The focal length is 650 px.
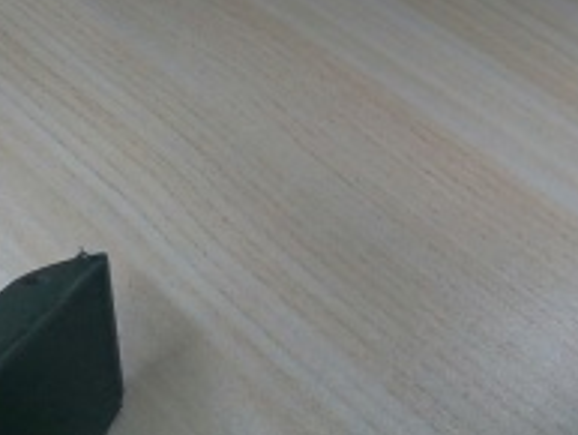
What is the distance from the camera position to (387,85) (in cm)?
12.8

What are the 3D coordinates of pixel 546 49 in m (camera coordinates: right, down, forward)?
(0.053, -0.034, 0.130)

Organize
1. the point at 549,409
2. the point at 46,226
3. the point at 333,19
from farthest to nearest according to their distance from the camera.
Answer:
the point at 333,19, the point at 46,226, the point at 549,409

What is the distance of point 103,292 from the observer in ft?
0.28

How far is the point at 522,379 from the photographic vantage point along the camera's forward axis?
9.7 cm

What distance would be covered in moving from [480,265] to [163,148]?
6.2 cm

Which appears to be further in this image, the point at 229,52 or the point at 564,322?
the point at 229,52

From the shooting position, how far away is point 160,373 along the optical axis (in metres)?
0.10

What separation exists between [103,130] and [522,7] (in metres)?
0.09

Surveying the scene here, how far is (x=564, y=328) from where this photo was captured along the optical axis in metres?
0.10

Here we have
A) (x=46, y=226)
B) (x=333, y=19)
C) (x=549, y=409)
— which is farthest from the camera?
(x=333, y=19)

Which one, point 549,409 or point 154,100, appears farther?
point 154,100

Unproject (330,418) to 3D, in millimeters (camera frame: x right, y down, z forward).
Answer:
(6, 30, 97)

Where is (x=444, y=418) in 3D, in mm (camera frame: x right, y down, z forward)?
(23, 30, 95)

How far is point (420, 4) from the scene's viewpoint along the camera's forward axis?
0.14 metres

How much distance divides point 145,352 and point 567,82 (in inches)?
3.68

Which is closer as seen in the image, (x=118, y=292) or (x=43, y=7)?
(x=118, y=292)

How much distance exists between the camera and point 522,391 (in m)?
0.10

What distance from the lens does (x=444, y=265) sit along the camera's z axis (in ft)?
0.35

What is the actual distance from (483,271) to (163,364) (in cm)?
5.4

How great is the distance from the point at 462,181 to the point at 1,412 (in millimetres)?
82

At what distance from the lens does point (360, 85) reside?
12.8cm

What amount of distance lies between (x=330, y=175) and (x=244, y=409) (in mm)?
44
